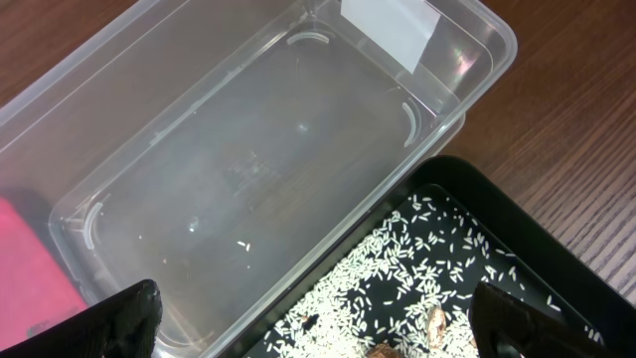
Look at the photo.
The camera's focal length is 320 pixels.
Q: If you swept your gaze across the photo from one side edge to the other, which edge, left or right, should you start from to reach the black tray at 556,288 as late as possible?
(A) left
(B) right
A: (A)
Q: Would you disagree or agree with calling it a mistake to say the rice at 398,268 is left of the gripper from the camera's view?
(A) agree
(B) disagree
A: (A)
